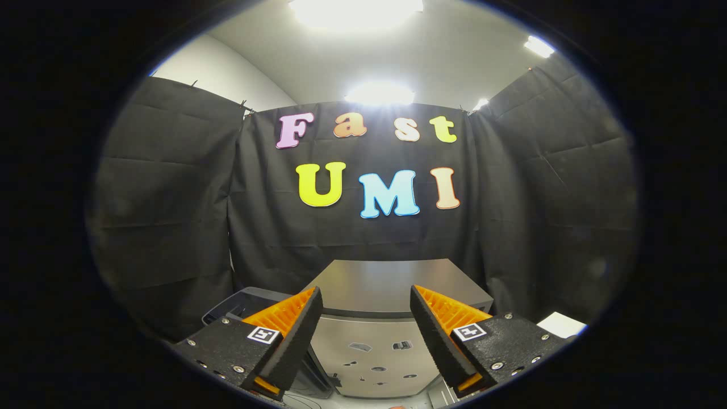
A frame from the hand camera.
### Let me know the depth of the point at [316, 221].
About 948 millimeters.

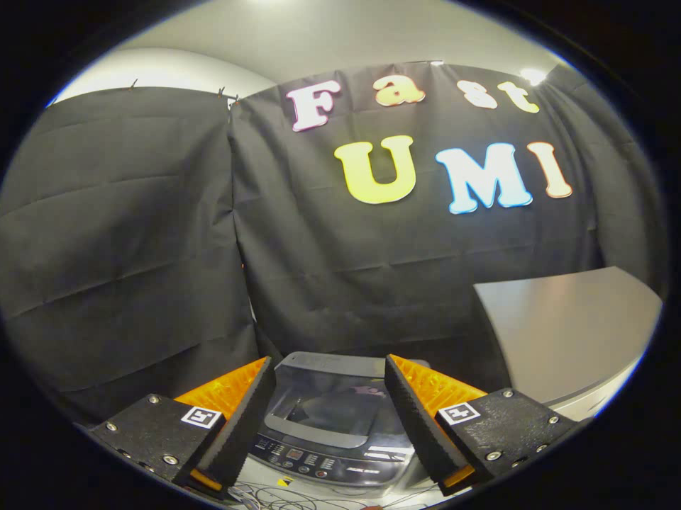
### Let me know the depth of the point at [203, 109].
About 734 millimeters.

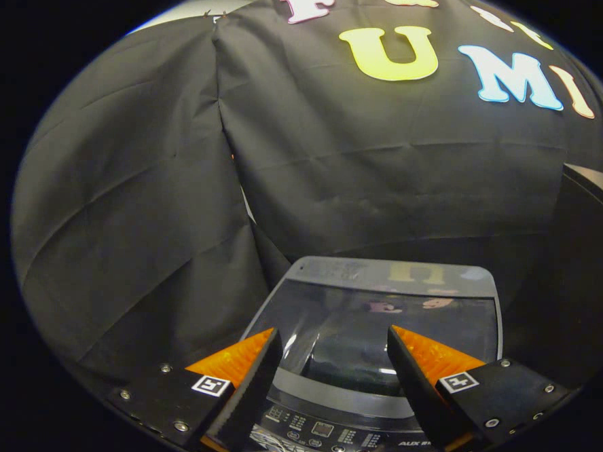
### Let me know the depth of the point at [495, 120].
About 338 millimeters.

